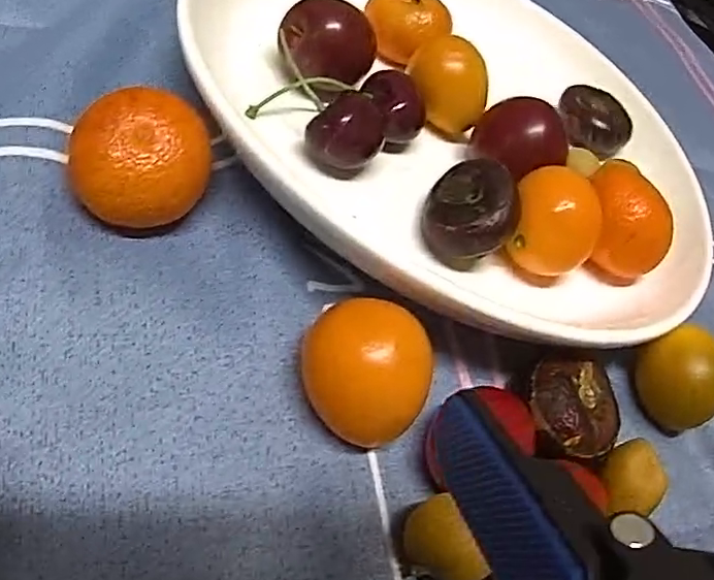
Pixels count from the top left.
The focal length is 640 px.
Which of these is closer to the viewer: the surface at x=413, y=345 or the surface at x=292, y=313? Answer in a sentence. Of the two, the surface at x=413, y=345 and the surface at x=292, y=313, the one nearest the camera is the surface at x=413, y=345.
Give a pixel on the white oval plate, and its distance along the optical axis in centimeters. x=257, y=2, 26.5 centimeters
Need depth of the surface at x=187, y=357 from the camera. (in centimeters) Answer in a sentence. The surface at x=187, y=357 lies at roughly 16.9 centimeters from the camera.
